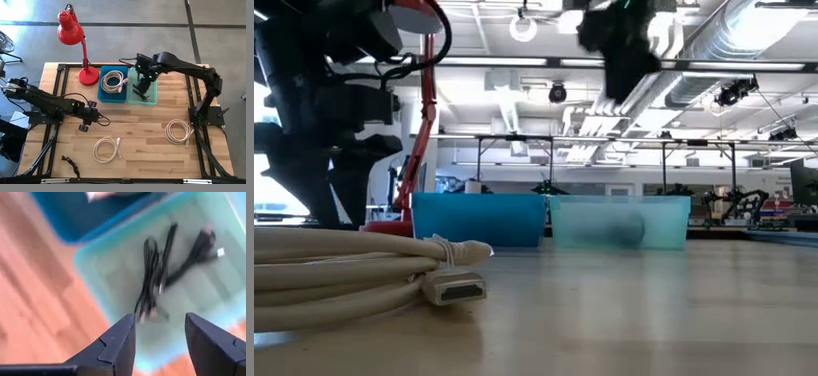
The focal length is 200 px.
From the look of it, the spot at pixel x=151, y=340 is 322mm from the camera.
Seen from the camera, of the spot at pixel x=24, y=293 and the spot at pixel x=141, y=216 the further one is the spot at pixel x=24, y=293.
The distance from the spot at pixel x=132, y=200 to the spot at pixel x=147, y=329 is 203mm.
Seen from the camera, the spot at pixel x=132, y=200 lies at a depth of 307mm.
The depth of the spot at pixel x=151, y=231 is 308mm.
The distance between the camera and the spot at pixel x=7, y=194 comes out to 326mm.
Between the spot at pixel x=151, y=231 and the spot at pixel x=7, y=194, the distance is 228mm.
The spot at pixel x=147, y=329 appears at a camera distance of 322mm.
